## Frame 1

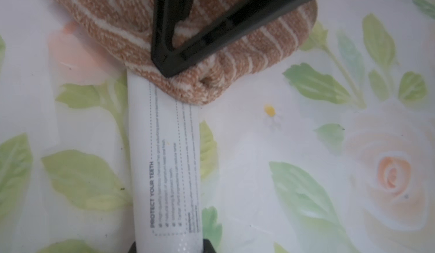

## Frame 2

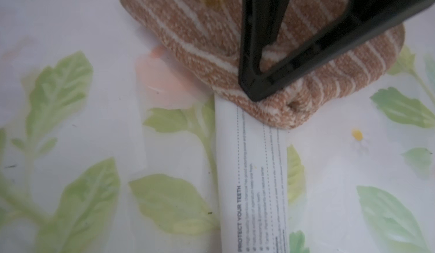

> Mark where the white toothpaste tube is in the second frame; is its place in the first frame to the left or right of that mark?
left
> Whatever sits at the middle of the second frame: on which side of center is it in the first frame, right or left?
left
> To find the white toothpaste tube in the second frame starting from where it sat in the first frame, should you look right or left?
right
